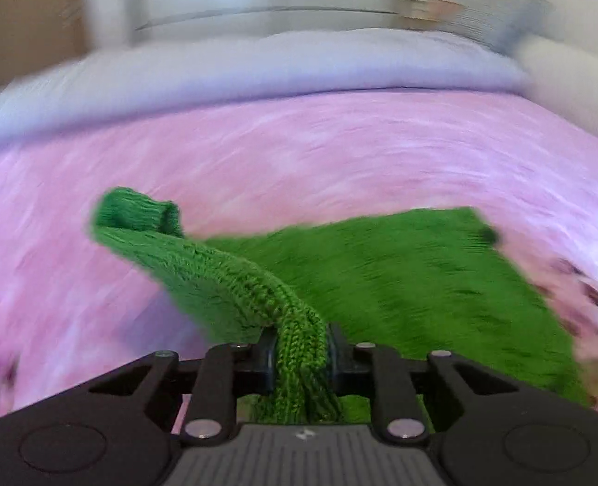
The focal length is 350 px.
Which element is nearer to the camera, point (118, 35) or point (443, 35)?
point (443, 35)

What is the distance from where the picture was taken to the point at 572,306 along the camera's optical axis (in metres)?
0.272

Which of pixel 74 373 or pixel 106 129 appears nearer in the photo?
pixel 74 373

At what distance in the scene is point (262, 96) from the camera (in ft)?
2.669

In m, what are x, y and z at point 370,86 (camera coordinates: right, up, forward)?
(0.197, 0.435, 0.887)

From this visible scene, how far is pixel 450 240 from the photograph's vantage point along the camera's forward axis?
1.067 ft

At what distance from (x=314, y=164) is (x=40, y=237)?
1.394 ft

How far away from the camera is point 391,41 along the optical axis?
0.946 metres

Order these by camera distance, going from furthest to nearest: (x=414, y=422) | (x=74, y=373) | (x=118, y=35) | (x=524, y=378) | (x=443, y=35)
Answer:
1. (x=118, y=35)
2. (x=443, y=35)
3. (x=74, y=373)
4. (x=524, y=378)
5. (x=414, y=422)

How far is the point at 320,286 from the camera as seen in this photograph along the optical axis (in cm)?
26.9

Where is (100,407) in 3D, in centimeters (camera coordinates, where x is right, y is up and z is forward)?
(-4.3, -3.5, 6.0)

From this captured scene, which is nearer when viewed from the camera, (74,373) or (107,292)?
(74,373)

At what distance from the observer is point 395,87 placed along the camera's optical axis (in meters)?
0.926

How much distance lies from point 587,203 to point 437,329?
464 mm

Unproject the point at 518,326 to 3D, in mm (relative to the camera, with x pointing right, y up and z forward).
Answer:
(177, -67, 235)

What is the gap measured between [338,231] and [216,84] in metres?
0.627

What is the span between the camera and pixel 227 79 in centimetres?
77.5

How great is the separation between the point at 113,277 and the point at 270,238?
0.570 ft

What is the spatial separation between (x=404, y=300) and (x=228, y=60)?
78.0cm

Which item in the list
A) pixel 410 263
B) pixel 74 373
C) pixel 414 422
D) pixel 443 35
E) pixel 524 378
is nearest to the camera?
pixel 414 422

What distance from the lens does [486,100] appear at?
2.966 ft

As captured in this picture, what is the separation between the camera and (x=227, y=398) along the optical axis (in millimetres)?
73

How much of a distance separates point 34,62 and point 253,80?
5.546 ft
